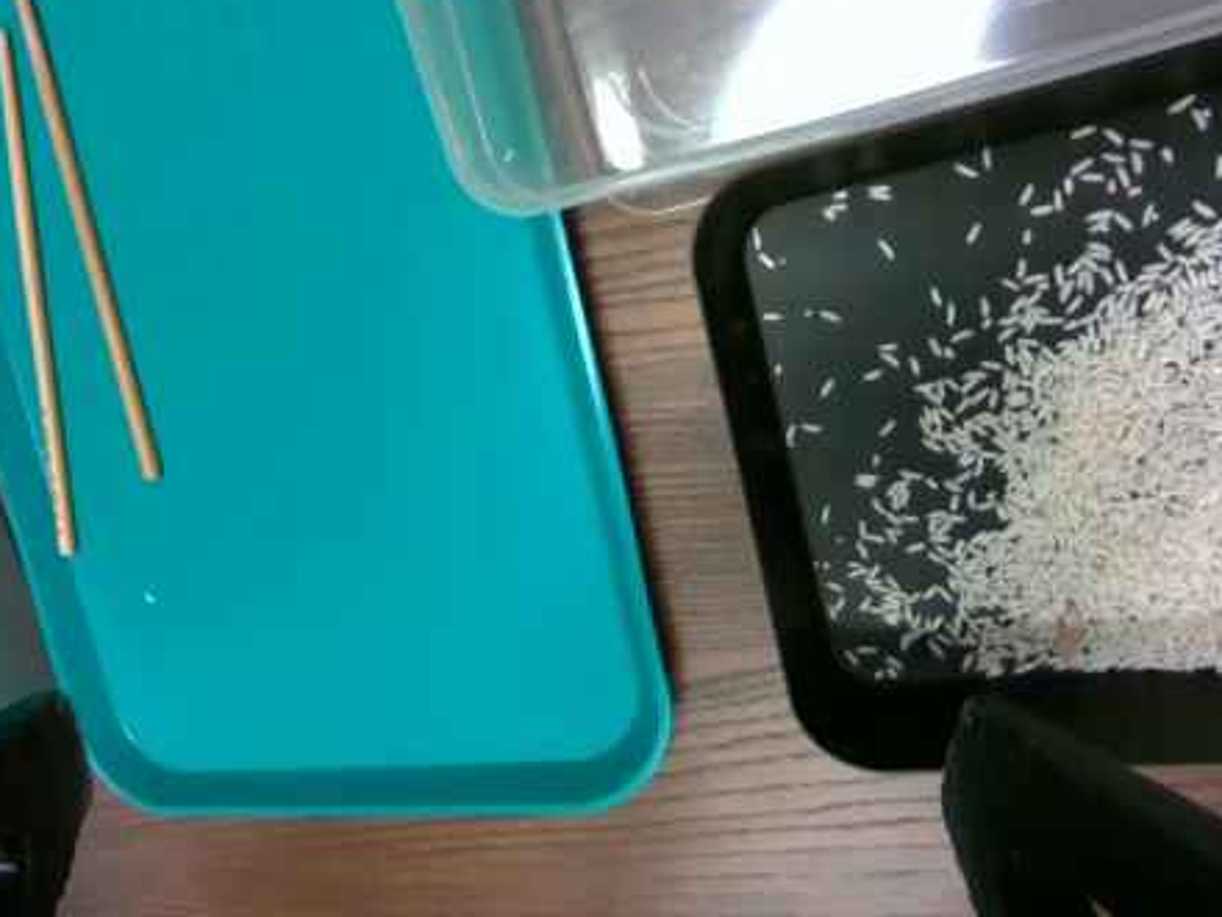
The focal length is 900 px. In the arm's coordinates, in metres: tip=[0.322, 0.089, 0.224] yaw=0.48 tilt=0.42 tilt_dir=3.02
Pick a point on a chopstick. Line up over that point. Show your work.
Chopstick: at (65, 143)
Going straight down, the gripper lands at: (746, 392)
Error right in the picture ≈ -0.296 m
Error up in the picture ≈ 0.091 m
Picture right, in the arm's axes = (cos(yaw), sin(yaw)) = (cos(0.48), sin(0.48)) = (0.887, 0.462)
Picture up, in the arm's axes = (-sin(yaw), cos(yaw)) = (-0.462, 0.887)
Move = error right * picture right + error up * picture up = -0.296 * (0.887, 0.462) + 0.091 * (-0.462, 0.887) = (-0.305, -0.056) m
Target = tip + move = (0.322, 0.089) + (-0.305, -0.056) = (0.017, 0.033) m
Distance to move = sqrt((-0.305)^2 + (-0.056)^2) = 0.310 m
Lined up already (within 0.02 m)? 0.310 >= 0.02, so no
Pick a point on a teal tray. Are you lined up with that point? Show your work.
Teal tray: at (342, 609)
Going straight down, the gripper lands at: (746, 392)
Error right in the picture ≈ -0.163 m
Error up in the picture ≈ -0.106 m
Picture right, in the arm's axes = (cos(yaw), sin(yaw)) = (cos(0.48), sin(0.48)) = (0.887, 0.462)
Picture up, in the arm's axes = (-sin(yaw), cos(yaw)) = (-0.462, 0.887)
Move = error right * picture right + error up * picture up = -0.163 * (0.887, 0.462) + (-0.106) * (-0.462, 0.887) = (-0.096, -0.169) m
Target = tip + move = (0.322, 0.089) + (-0.096, -0.169) = (0.226, -0.080) m
Distance to move = sqrt((-0.096)^2 + (-0.169)^2) = 0.194 m
Lined up (within 0.02 m)? 0.194 >= 0.02, so no
